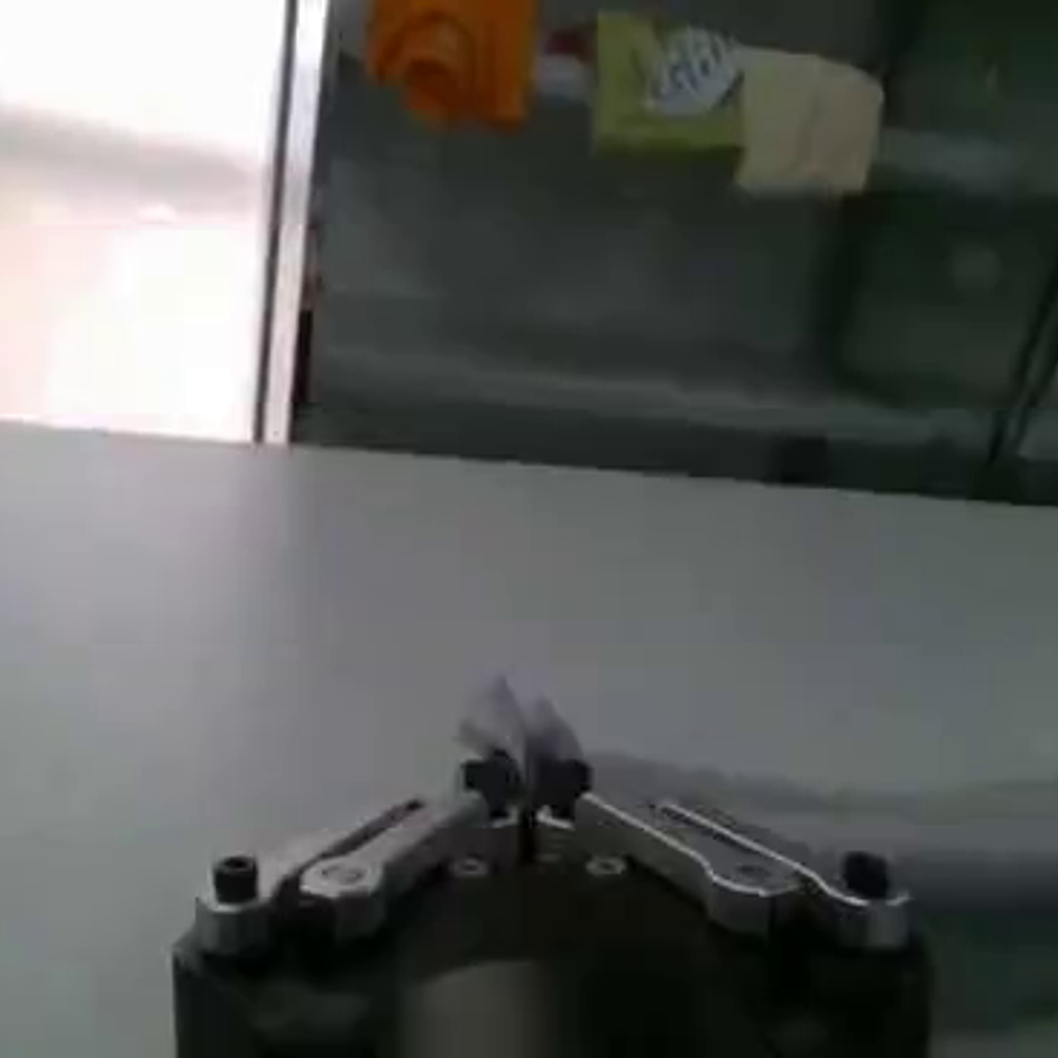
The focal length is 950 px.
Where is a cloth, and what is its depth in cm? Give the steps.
Pixel: (449, 50)
Edge pixels: (366, 61), (533, 61)
Apparent size = 533 − 366 = 167 px
Real size ≈ 18.3 cm
Depth = focal length × real size / apparent size = 950 × 18.3 / 167 = 104.1 cm
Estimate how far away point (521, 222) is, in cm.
147.0
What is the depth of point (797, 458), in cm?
167.4
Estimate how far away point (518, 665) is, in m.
0.381
